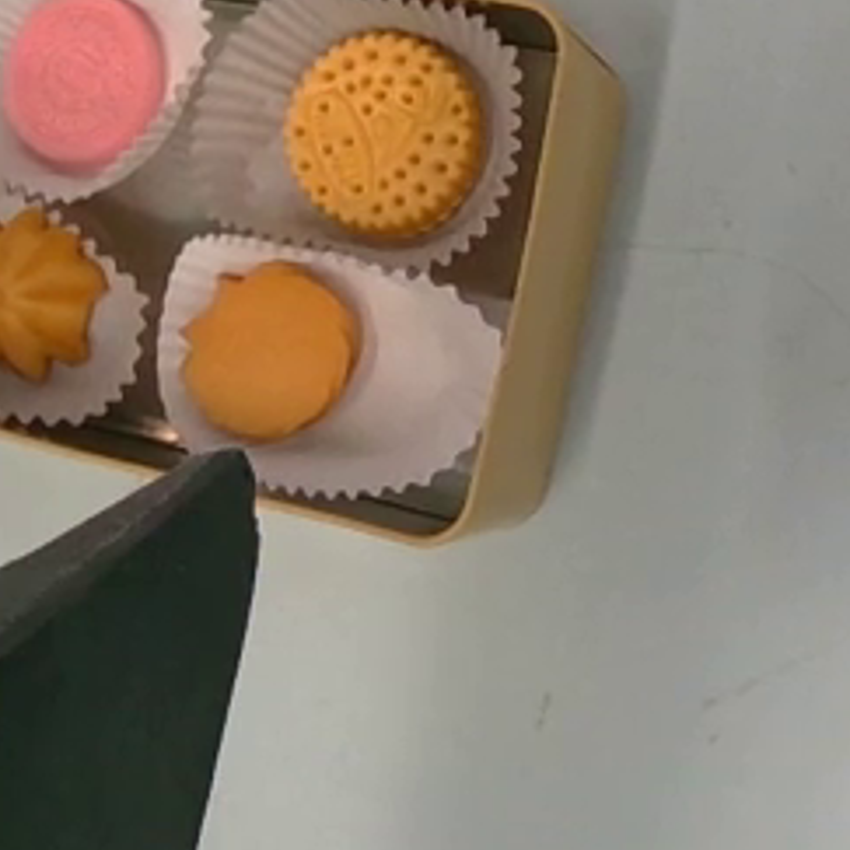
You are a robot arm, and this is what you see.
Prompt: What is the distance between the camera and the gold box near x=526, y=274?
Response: 278 mm.

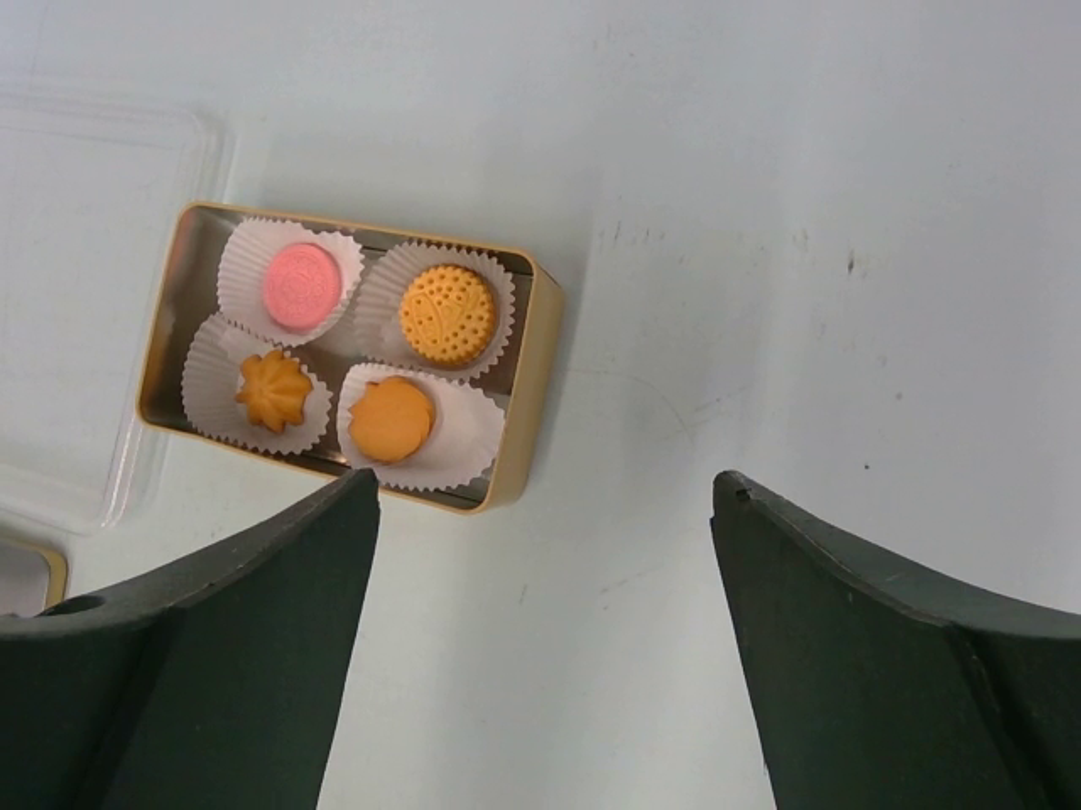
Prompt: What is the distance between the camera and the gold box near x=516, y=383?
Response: 277 mm.

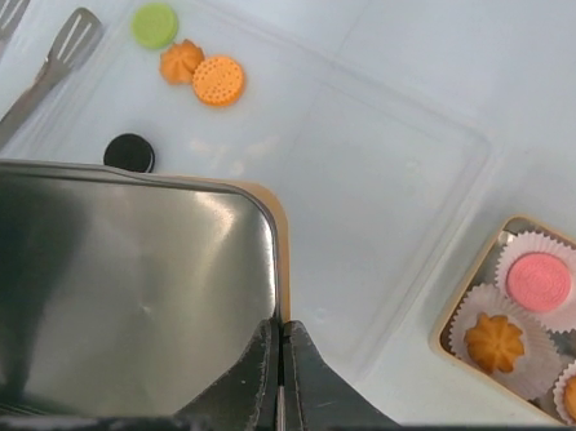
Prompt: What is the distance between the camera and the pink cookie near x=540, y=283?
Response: 378 mm.

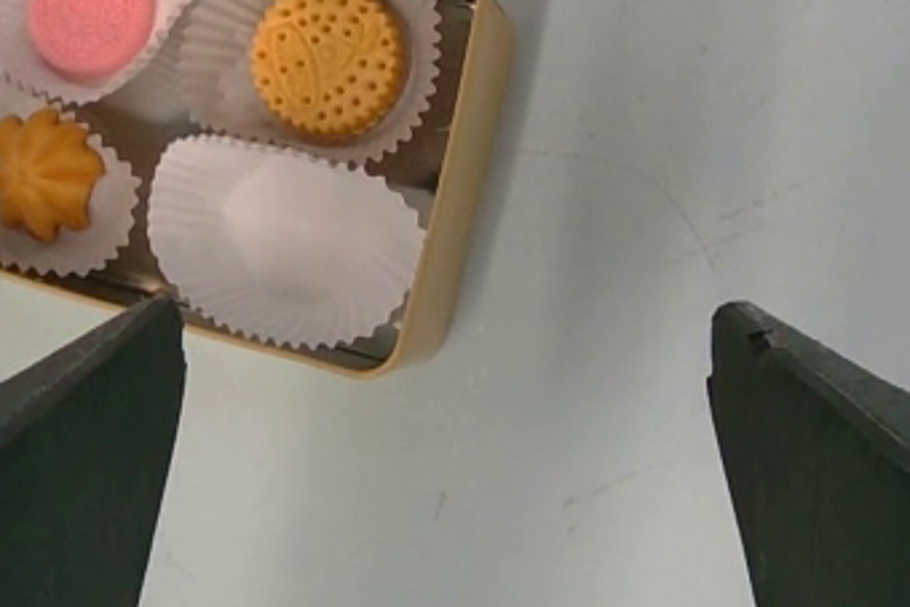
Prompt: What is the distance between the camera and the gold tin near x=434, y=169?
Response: 298 mm.

